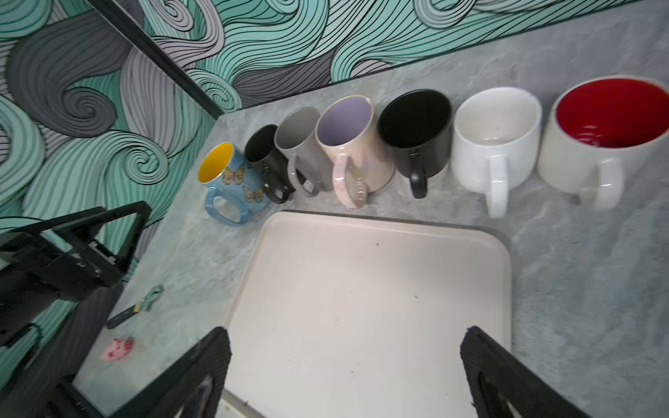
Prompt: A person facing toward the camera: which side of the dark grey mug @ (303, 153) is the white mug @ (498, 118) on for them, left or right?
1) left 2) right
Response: 1) left

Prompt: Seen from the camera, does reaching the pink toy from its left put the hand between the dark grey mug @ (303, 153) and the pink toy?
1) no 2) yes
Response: 1) no

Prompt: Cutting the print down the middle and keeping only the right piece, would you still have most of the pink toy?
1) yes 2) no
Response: 2) no

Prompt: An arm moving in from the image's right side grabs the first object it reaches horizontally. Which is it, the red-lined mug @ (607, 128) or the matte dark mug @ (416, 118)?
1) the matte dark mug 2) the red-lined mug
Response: 2) the red-lined mug

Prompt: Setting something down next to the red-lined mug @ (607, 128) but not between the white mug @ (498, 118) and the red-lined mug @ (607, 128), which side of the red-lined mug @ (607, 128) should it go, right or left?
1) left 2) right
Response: 2) right

